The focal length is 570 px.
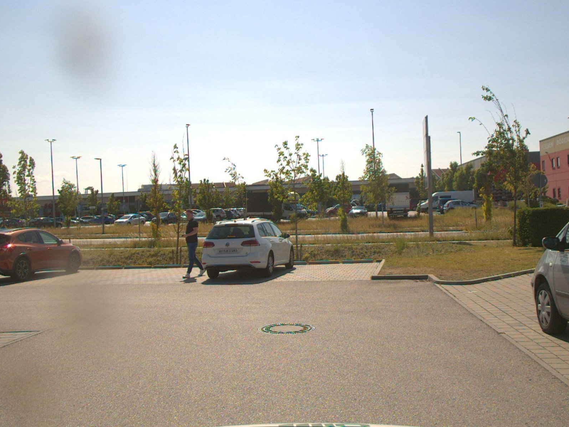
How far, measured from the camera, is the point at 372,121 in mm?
57920

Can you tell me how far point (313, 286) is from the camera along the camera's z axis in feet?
40.9

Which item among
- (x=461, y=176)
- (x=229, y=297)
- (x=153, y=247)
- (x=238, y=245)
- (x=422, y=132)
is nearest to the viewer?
(x=229, y=297)

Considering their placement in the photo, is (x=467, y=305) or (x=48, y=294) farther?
(x=48, y=294)

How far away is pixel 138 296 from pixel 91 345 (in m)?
4.81

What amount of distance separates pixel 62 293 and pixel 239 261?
13.5 feet

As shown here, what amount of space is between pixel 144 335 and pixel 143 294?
468 centimetres

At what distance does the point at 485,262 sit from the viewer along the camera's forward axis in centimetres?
1476

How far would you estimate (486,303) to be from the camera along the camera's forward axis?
30.9 ft

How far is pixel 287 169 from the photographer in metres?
22.9

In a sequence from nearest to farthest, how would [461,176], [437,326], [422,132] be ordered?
[437,326] → [422,132] → [461,176]

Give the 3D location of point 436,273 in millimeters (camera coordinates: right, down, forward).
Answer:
(3525, 1322, 13295)

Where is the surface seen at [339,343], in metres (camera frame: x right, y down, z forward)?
(0.66, 1.47, 6.82)

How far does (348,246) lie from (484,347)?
20.4 meters

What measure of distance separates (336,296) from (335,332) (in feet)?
11.3

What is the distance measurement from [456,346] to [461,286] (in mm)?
5100

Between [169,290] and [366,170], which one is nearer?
[169,290]

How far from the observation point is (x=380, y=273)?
44.9 feet

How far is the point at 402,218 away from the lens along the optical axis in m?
57.1

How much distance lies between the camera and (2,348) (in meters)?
6.95

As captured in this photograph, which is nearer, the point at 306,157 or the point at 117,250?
the point at 306,157

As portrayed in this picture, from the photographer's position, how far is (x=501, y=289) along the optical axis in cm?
1071

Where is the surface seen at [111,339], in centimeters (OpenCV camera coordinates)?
(-218, 152, 727)
